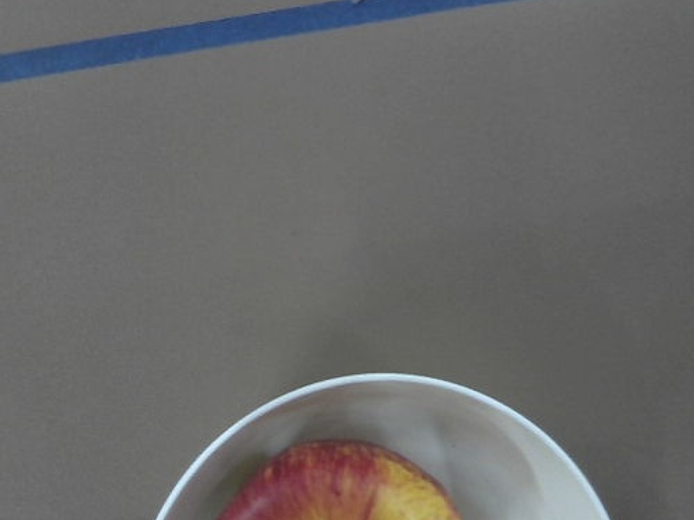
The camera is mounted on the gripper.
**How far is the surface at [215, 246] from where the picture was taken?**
21.0 centimeters.

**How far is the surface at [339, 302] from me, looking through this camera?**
20.8 centimeters.

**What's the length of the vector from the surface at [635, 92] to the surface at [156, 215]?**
16.4 centimeters.

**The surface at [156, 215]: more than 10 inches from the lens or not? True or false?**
False.

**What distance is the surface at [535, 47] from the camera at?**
21.7 centimeters.

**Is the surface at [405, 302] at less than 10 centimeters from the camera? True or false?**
False.

